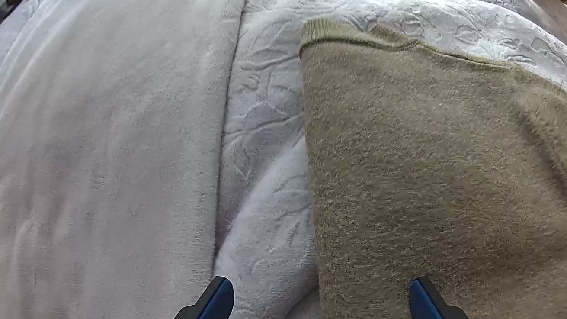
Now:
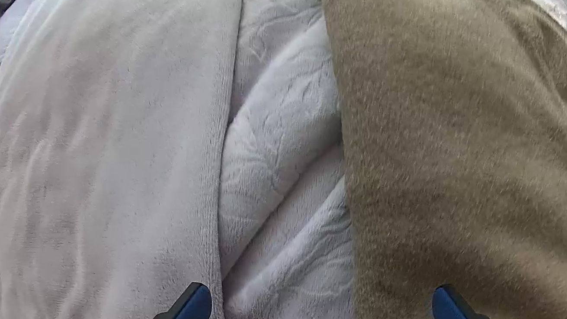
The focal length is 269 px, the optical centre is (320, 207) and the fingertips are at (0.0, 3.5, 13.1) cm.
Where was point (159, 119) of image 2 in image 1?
[144, 235]
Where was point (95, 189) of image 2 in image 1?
[86, 291]
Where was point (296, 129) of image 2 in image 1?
[283, 279]
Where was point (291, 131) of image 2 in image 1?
[278, 281]
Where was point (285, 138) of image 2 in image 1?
[273, 288]
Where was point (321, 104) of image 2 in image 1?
[309, 252]
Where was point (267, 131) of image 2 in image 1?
[255, 280]
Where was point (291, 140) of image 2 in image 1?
[278, 289]
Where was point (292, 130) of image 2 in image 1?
[279, 280]
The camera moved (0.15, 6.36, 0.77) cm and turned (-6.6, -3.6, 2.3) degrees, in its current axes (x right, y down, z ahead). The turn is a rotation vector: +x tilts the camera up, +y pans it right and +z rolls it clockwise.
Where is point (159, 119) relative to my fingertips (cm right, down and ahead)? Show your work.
In image 1: (144, 235)
Lens distortion: too large to triangulate
Depth by eye ≈ 14.4 cm
Right of the camera ≈ -10.3 cm
Down from the camera ≈ -5.7 cm
Offset = (right, down, depth) - fingertips = (-10.3, -5.7, 14.4) - (0.0, 3.5, 13.1) = (-10.3, -9.2, 1.3) cm
Is that point where the fingertips would close? no
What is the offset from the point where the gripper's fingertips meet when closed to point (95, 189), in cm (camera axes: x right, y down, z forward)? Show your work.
In image 1: (86, 291)
Lens distortion: too large to triangulate
Depth by eye ≈ 13.8 cm
Right of the camera ≈ -15.7 cm
Down from the camera ≈ -1.3 cm
Offset = (right, down, depth) - fingertips = (-15.7, -1.3, 13.8) - (0.0, 3.5, 13.1) = (-15.7, -4.8, 0.7) cm
Is that point where the fingertips would close? no
